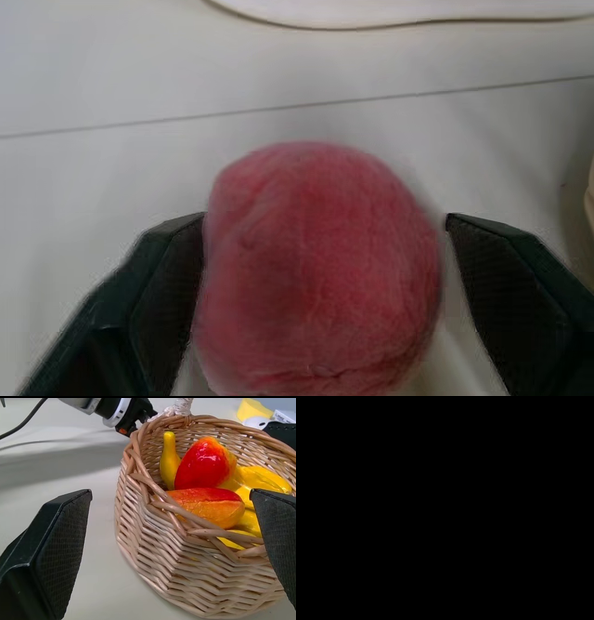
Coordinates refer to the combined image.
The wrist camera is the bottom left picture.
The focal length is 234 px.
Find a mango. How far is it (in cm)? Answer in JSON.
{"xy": [208, 504], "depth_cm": 21.1}
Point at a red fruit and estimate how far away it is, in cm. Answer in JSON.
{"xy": [202, 463], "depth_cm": 24.5}
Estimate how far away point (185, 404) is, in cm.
26.2
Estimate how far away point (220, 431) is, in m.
0.288
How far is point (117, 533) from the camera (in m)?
0.230
